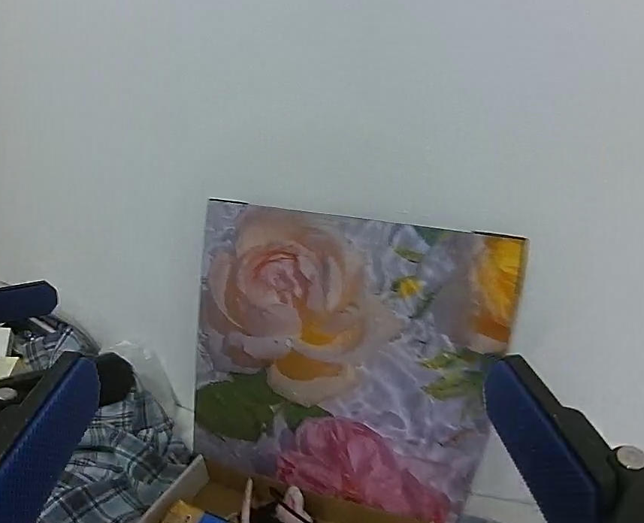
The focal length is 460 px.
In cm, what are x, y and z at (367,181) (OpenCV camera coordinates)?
(3.9, -6.7, 38.6)

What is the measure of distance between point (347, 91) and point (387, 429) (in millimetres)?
290

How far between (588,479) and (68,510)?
0.47 metres

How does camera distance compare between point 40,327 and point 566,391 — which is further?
point 40,327

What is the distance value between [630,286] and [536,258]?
90 mm

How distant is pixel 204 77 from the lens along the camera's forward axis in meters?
0.42

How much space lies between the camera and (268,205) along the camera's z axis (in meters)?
0.43

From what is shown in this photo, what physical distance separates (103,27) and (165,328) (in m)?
0.38

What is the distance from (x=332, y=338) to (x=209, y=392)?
6.32 inches

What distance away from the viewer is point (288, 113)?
1.296 ft

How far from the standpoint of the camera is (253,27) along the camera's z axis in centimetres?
38.3

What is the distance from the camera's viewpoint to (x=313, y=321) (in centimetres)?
40.5

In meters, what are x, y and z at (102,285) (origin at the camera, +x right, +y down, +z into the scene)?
(-0.295, 0.036, 0.577)

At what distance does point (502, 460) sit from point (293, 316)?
0.856ft

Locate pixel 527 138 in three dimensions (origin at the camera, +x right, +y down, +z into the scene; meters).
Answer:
(0.161, -0.091, 0.324)

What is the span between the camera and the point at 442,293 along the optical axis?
353 mm

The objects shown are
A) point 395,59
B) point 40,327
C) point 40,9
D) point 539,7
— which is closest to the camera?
point 539,7

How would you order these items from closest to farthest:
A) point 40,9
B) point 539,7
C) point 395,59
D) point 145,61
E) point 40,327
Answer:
point 539,7, point 395,59, point 145,61, point 40,9, point 40,327

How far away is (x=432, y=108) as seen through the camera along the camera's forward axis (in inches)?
13.63

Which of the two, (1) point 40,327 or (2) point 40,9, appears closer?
(2) point 40,9

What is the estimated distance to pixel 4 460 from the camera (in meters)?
0.06

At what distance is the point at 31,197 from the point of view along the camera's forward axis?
600mm

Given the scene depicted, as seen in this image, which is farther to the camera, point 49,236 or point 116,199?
point 49,236
